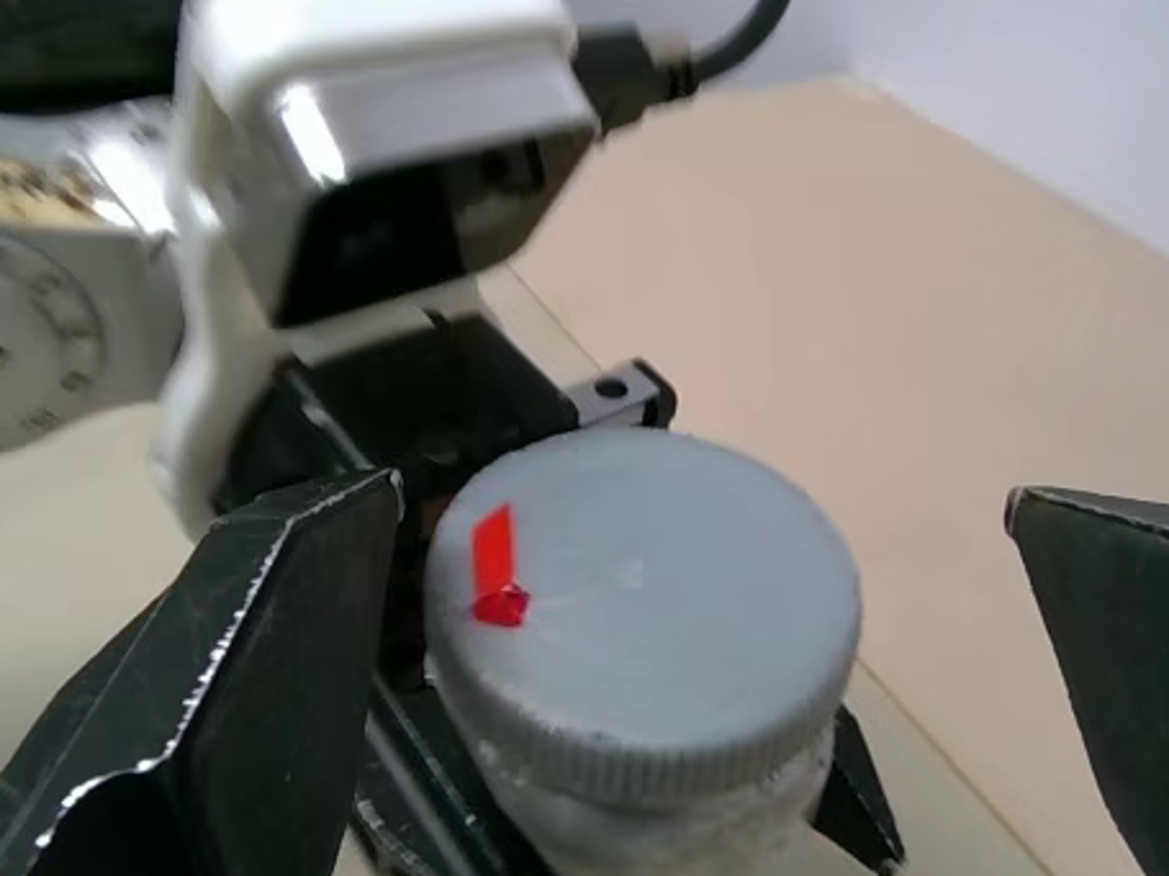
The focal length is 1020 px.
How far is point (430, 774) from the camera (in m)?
0.123
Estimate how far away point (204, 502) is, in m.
0.164
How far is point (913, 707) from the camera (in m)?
0.343
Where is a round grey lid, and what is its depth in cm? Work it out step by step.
Location: (646, 597)
Edge pixels: (427, 616), (859, 616)
Apparent size = 859 − 427 = 432 px
Real size ≈ 4.5 cm
Distance from the camera = focal length × real size ÷ apparent size = 1020 × 4.5 ÷ 432 = 10.6 cm
